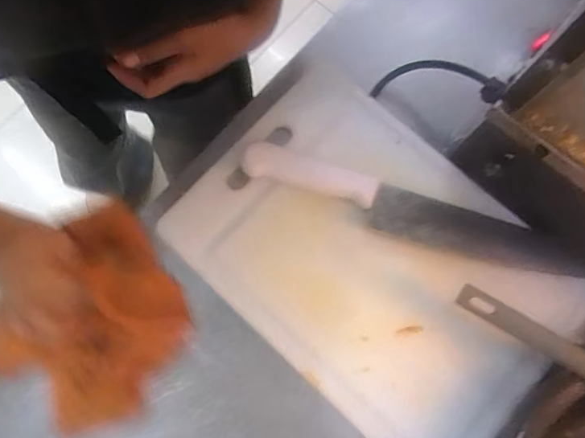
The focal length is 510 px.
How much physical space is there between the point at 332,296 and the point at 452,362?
0.116 metres

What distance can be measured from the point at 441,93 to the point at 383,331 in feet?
0.861

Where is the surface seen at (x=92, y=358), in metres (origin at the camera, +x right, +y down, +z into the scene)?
(-0.175, 0.121, 0.439)

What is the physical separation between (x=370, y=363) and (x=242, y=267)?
0.144m

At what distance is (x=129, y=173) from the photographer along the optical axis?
1.227m

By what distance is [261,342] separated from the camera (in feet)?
1.542

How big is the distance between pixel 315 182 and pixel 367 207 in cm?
5.4

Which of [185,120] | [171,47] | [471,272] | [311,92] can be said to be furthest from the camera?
[185,120]

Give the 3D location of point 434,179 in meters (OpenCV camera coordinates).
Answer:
(0.136, -0.039, 0.496)

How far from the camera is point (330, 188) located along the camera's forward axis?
1.586ft

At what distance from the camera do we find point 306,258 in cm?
47.9

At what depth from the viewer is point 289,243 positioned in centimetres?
48.1

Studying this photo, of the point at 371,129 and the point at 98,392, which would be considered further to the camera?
the point at 371,129

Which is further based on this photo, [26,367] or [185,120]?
[185,120]

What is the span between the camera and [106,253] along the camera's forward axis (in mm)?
447

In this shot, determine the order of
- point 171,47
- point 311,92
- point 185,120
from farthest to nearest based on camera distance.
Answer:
1. point 185,120
2. point 311,92
3. point 171,47

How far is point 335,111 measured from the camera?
1.682ft

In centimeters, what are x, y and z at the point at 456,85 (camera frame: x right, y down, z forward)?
(16.8, -13.8, 52.7)

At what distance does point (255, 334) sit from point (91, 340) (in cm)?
14.5

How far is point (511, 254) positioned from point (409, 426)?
0.576 ft

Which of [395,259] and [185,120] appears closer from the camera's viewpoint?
[395,259]

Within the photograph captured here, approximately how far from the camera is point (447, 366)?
0.457m

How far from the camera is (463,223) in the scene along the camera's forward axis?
1.586 feet
